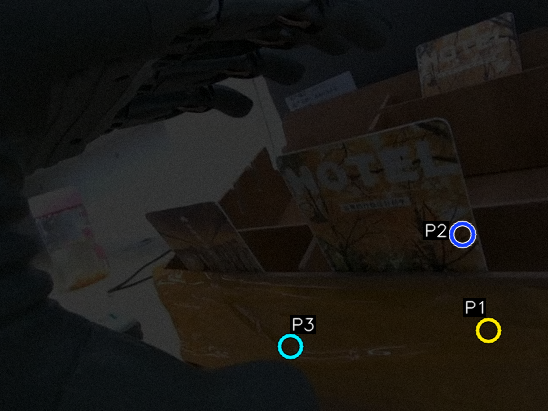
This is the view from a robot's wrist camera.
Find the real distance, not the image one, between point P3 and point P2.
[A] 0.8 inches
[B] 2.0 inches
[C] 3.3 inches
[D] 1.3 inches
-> C
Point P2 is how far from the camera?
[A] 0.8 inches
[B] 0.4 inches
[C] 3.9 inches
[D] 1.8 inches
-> C
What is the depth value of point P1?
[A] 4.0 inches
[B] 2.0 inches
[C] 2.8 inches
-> A
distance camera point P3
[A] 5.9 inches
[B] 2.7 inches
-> A
